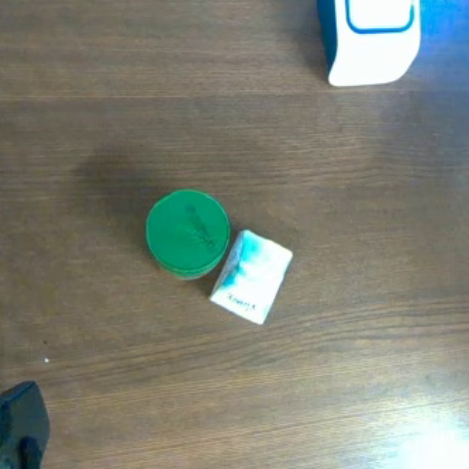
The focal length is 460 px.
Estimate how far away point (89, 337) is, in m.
0.412
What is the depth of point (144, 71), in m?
0.461
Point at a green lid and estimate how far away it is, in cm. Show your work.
Location: (188, 227)
Edge pixels: (188, 190), (188, 278)
Apparent span = 278 - 190 = 88 px
Real span ≈ 7.0 cm
Distance from the camera = focal length * real span / apparent span = 460 * 7.0 / 88 = 36.6 cm
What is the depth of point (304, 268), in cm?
46.3
